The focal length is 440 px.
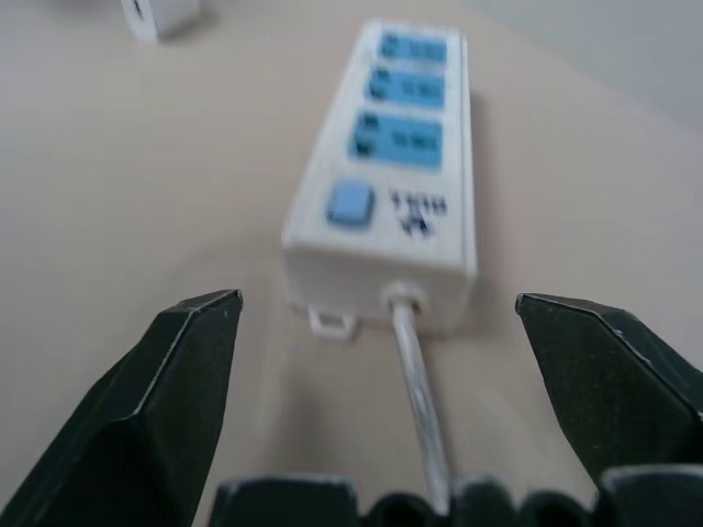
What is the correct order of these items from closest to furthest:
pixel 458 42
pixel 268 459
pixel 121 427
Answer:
pixel 121 427 < pixel 268 459 < pixel 458 42

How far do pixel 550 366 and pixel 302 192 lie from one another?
3.36 inches

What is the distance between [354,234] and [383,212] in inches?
0.55

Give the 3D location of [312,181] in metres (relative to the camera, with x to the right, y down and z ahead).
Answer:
(-0.011, -0.026, 0.140)

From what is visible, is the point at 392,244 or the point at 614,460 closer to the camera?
the point at 614,460

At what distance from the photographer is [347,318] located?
0.146 metres

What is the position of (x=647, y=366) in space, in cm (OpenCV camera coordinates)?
(4.5, 1.6, 6.5)

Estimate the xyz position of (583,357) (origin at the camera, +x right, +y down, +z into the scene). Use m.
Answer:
(0.043, 0.017, 0.078)

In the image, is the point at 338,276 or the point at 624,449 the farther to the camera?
the point at 338,276

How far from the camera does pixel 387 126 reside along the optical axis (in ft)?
0.547

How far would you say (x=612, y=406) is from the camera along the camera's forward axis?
7.0cm

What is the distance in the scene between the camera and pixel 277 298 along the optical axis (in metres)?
0.153

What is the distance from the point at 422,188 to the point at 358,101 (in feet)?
0.183

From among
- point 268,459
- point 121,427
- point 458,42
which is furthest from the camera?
point 458,42

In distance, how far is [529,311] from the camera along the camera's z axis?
0.101 metres

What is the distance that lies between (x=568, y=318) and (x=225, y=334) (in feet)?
0.224

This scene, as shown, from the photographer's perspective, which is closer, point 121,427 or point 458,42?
point 121,427

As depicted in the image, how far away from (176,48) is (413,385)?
0.872ft

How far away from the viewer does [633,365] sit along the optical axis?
6.6 cm

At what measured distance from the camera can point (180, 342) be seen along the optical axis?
0.069 m

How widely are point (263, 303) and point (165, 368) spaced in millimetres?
87

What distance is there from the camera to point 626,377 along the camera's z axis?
0.068 m

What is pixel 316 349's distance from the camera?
141mm
